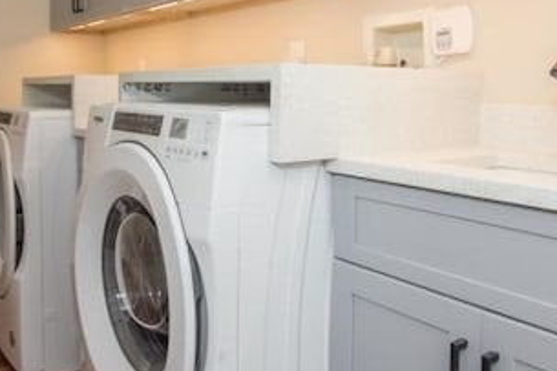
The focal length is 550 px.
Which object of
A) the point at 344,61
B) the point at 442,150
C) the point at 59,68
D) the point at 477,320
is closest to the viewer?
the point at 477,320

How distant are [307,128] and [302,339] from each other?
1.53 feet

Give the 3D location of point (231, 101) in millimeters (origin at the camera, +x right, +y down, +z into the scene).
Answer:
(-145, -256, 1638)

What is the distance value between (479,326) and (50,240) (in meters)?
1.55

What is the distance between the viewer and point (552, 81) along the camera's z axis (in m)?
1.39

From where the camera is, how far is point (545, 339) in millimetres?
936

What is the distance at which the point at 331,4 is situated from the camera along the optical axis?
6.13 feet

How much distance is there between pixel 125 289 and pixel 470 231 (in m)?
0.91

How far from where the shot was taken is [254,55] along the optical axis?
7.30 feet

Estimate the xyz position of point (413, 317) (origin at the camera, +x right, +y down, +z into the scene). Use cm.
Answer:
(25, 24, 112)

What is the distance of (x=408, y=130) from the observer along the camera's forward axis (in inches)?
52.1

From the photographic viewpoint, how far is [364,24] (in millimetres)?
1745

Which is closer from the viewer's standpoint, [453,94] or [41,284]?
[453,94]

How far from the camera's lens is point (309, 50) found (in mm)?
1977

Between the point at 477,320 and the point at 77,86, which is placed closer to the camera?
the point at 477,320

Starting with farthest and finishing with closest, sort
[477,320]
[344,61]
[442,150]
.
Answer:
[344,61], [442,150], [477,320]

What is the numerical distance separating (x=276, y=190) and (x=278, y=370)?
1.27ft

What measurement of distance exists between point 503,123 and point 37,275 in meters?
1.63

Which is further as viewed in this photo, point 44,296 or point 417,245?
point 44,296

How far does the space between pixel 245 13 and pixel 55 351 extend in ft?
4.95

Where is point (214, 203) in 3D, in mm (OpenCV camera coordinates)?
(-125, 31, 1073)

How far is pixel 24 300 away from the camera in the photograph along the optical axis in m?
2.00

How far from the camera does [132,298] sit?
58.7 inches
